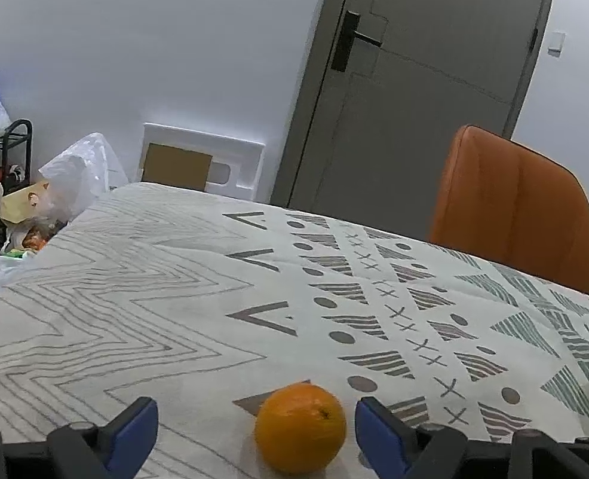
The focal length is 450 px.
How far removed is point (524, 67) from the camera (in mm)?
1576

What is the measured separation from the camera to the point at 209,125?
5.265ft

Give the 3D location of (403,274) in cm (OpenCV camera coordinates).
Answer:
(10.3, 3.1, 41.1)

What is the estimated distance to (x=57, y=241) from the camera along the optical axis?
0.311 meters

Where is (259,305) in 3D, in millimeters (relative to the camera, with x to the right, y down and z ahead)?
(-24, 45, 299)

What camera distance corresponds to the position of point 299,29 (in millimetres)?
1489

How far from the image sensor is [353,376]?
0.249 meters

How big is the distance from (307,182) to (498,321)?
4.511ft

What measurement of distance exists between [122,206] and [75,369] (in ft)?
0.728

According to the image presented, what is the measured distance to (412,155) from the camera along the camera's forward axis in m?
1.707

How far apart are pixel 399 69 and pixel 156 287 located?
153.3 cm

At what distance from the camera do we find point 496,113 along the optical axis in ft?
5.437

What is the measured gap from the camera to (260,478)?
17.3cm

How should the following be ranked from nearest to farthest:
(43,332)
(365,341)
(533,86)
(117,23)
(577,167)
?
(43,332), (365,341), (577,167), (117,23), (533,86)

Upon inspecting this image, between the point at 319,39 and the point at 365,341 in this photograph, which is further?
the point at 319,39

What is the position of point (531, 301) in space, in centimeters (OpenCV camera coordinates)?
(27.1, 6.1, 45.2)

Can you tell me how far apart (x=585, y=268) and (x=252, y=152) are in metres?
1.197

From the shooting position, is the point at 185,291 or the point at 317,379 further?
the point at 185,291

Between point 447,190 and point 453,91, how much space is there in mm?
1117

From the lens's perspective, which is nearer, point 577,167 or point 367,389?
point 367,389

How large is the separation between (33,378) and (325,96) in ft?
5.098

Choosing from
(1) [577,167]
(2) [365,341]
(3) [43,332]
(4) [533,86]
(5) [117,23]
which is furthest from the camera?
(4) [533,86]

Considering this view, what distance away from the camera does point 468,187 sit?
715 mm
